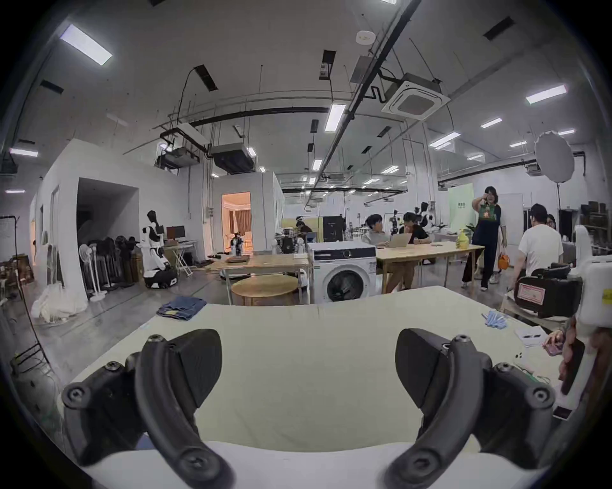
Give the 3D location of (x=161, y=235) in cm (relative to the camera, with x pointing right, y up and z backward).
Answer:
(-292.0, 20.1, -290.1)

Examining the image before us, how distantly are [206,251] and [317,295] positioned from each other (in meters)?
5.235

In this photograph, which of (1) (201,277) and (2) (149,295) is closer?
(2) (149,295)

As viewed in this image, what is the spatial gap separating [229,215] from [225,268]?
5326mm

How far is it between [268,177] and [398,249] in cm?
543.3

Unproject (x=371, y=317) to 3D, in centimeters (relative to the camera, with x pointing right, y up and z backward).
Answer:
(34.3, -38.4, -86.8)

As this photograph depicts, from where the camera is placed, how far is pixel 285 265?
155.1 centimetres

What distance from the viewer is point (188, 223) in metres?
5.232

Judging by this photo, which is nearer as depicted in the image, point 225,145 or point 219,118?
point 219,118

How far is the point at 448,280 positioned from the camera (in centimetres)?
263.4

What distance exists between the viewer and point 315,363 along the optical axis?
0.565 metres

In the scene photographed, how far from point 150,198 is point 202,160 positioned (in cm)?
231.7

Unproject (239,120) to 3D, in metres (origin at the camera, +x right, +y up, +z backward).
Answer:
(-2.402, 4.531, -5.290)

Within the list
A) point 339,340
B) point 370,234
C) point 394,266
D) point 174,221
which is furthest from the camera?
point 174,221

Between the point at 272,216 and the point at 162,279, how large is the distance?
422.2 cm

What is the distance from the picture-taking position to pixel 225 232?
626.5 centimetres

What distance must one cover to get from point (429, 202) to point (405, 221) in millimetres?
4481

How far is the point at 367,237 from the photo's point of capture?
2.616 meters

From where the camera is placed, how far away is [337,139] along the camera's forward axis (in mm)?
4803

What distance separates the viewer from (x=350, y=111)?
10.933 ft

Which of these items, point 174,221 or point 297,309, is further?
point 174,221

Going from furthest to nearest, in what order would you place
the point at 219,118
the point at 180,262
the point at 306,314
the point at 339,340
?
1. the point at 180,262
2. the point at 219,118
3. the point at 306,314
4. the point at 339,340

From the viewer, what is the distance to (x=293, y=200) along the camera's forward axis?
312.88 inches
